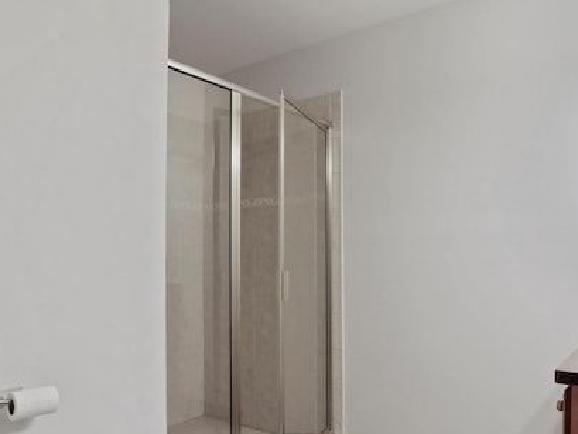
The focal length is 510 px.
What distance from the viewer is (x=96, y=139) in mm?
1526

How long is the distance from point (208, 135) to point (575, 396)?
174cm

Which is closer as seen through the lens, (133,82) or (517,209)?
(133,82)

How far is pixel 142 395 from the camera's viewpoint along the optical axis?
1562mm

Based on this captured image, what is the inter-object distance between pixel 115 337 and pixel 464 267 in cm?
162

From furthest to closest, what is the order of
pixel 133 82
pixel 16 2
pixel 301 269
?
pixel 301 269 > pixel 133 82 > pixel 16 2

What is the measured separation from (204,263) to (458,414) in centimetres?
141

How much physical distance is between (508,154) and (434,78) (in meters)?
0.55

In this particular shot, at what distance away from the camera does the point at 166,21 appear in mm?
1775

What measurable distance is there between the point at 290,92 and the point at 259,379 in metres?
1.69

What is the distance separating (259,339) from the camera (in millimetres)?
2403

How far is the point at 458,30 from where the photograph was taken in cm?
250

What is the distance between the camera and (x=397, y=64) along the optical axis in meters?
2.69

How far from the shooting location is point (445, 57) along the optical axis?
2.53 meters

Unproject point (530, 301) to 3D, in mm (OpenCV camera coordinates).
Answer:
(1077, 377, 2178)

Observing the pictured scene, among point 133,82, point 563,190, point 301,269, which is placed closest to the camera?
point 133,82

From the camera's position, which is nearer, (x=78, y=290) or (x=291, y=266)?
(x=78, y=290)

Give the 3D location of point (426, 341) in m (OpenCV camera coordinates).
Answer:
(0.69, 0.62, 2.47)

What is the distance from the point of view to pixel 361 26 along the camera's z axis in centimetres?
279

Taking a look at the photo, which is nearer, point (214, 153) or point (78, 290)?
point (78, 290)

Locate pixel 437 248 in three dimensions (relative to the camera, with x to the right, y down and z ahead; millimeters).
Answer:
(735, 155, 2470)

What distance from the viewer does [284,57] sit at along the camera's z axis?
3.16 m

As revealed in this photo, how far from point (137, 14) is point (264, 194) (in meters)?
1.01
